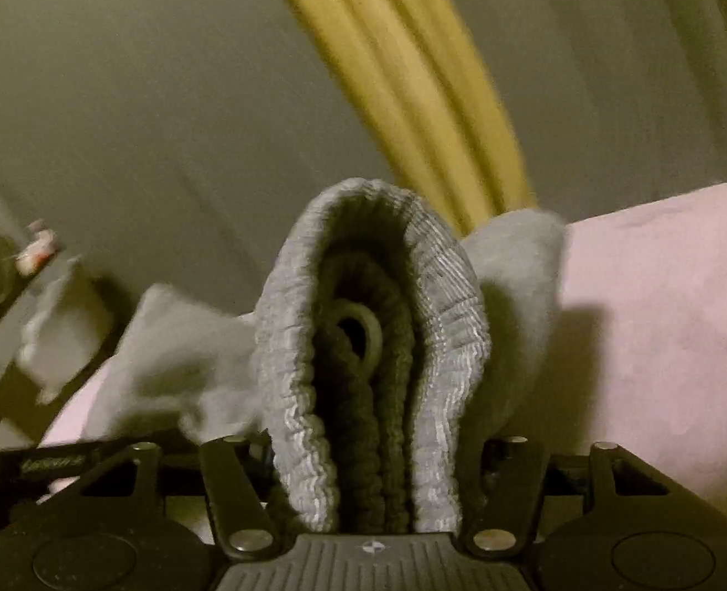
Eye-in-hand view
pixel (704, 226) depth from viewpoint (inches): 10.2
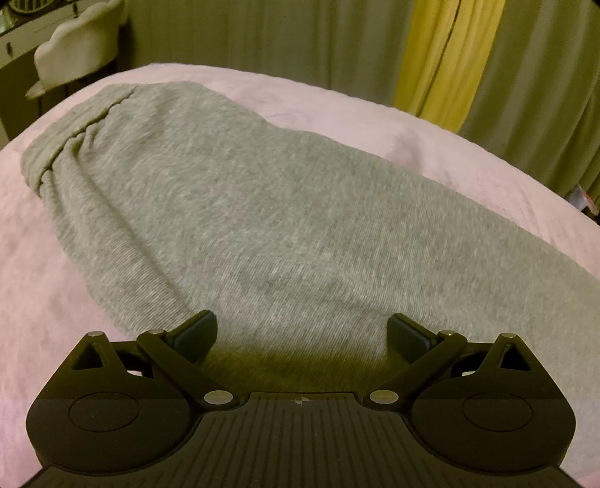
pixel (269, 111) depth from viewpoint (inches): 11.2
